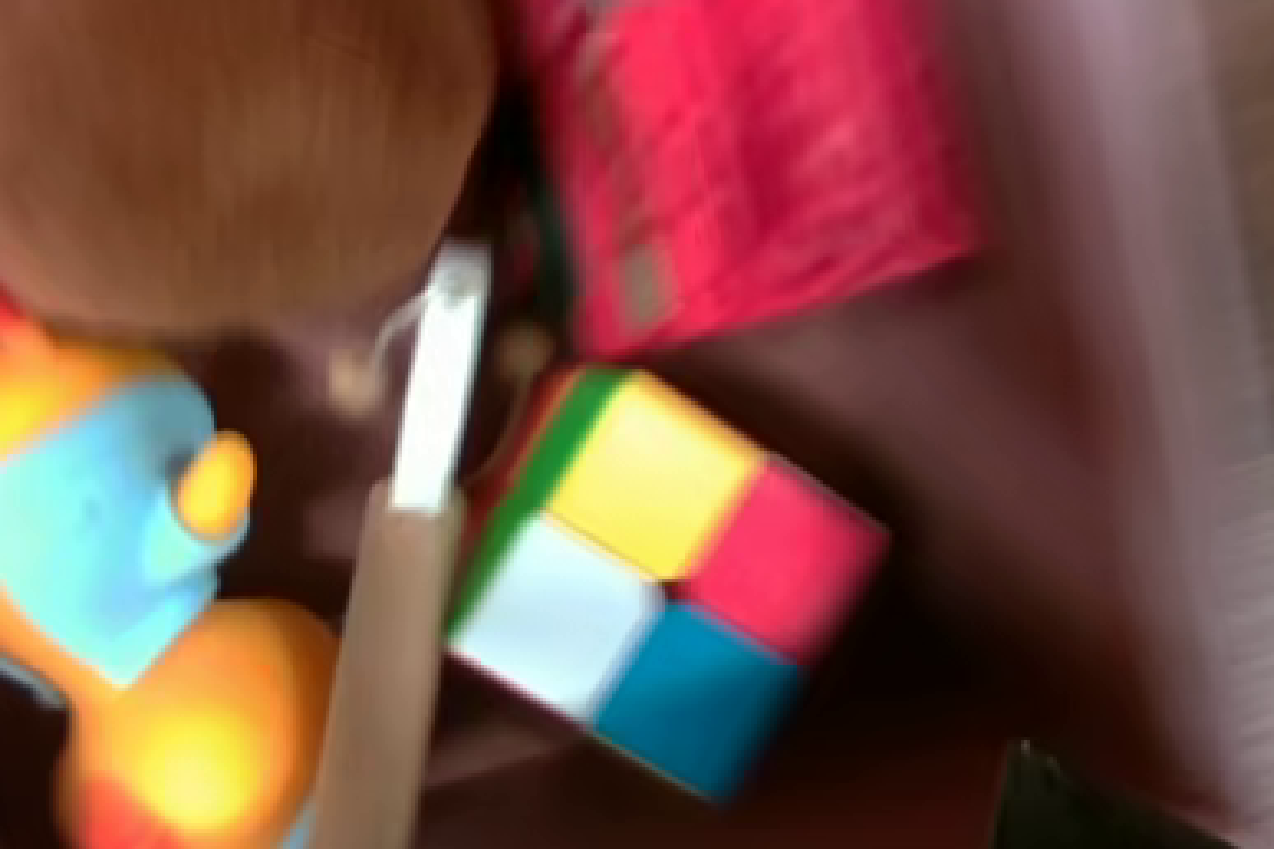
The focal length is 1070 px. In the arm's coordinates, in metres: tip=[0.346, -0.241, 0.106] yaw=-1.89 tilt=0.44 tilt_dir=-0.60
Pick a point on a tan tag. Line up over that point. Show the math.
Tan tag: at (393, 646)
Going straight down, the gripper lands at: (417, 631)
Offset right in the image: about -0.003 m
Offset up in the image: about -0.002 m
Image right, in the arm's axes = (cos(yaw), sin(yaw)) = (cos(-1.89), sin(-1.89)) = (-0.314, -0.949)
Image up, in the arm's axes = (-sin(yaw), cos(yaw)) = (0.949, -0.314)
Move = offset right * image right + offset up * image up = -0.003 * (-0.314, -0.949) + (-0.002) * (0.949, -0.314) = (-0.001, 0.003) m
New position = tip + move = (0.346, -0.241) + (-0.001, 0.003) = (0.345, -0.238) m
Length of the move = sqrt((-0.001)^2 + 0.003^2) = 0.003 m
Already lined up (within 0.02 m)? 0.003 < 0.02, so yes
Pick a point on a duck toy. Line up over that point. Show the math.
Duck toy: at (70, 564)
Going straight down, the gripper lands at: (417, 631)
Offset right in the image: about -0.049 m
Offset up in the image: about 0.010 m
Image right, in the arm's axes = (cos(yaw), sin(yaw)) = (cos(-1.89), sin(-1.89)) = (-0.314, -0.949)
Image up, in the arm's axes = (-sin(yaw), cos(yaw)) = (0.949, -0.314)
Move = offset right * image right + offset up * image up = -0.049 * (-0.314, -0.949) + 0.010 * (0.949, -0.314) = (0.025, 0.043) m
New position = tip + move = (0.346, -0.241) + (0.025, 0.043) = (0.371, -0.198) m
Length of the move = sqrt(0.025^2 + 0.043^2) = 0.050 m
Already lined up (within 0.02 m)? 0.050 >= 0.02, so no
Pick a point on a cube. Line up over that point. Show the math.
Cube: at (663, 577)
Going straight down, the gripper lands at: (417, 631)
Offset right in the image: about 0.036 m
Offset up in the image: about 0.008 m
Image right, in the arm's axes = (cos(yaw), sin(yaw)) = (cos(-1.89), sin(-1.89)) = (-0.314, -0.949)
Image up, in the arm's axes = (-sin(yaw), cos(yaw)) = (0.949, -0.314)
Move = offset right * image right + offset up * image up = 0.036 * (-0.314, -0.949) + 0.008 * (0.949, -0.314) = (-0.004, -0.037) m
New position = tip + move = (0.346, -0.241) + (-0.004, -0.037) = (0.342, -0.278) m
Length of the move = sqrt((-0.004)^2 + (-0.037)^2) = 0.037 m
Already lined up (within 0.02 m)? 0.037 >= 0.02, so no
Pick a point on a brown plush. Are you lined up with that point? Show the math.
Brown plush: at (83, 54)
Going straight down, the gripper lands at: (417, 631)
Offset right in the image: about -0.040 m
Offset up in the image: about 0.072 m
Image right, in the arm's axes = (cos(yaw), sin(yaw)) = (cos(-1.89), sin(-1.89)) = (-0.314, -0.949)
Image up, in the arm's axes = (-sin(yaw), cos(yaw)) = (0.949, -0.314)
Move = offset right * image right + offset up * image up = -0.040 * (-0.314, -0.949) + 0.072 * (0.949, -0.314) = (0.081, 0.015) m
New position = tip + move = (0.346, -0.241) + (0.081, 0.015) = (0.427, -0.226) m
Length of the move = sqrt(0.081^2 + 0.015^2) = 0.082 m
Lined up (within 0.02 m)? 0.082 >= 0.02, so no
